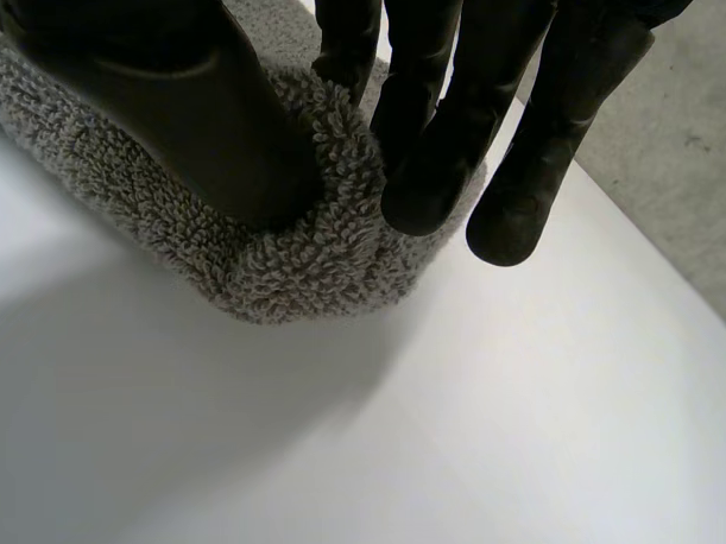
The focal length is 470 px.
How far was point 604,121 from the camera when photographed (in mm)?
575

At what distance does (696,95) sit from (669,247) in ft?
0.588

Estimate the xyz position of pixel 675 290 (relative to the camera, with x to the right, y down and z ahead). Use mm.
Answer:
(361, 21, 542)

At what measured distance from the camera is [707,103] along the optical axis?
52.0 centimetres

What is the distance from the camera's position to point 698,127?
1.743ft

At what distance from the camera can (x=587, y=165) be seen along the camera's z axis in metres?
0.600

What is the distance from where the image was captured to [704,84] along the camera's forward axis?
1.691 ft

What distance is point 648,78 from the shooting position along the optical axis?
1.766 feet

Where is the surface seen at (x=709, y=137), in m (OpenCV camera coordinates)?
(0.392, -0.153, 0.529)

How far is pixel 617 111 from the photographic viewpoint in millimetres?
565

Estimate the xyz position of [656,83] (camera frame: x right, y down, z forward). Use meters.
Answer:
(0.338, -0.217, 0.536)

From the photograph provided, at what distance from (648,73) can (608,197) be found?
5.81 inches

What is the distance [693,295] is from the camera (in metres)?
0.573

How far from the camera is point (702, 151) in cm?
53.6
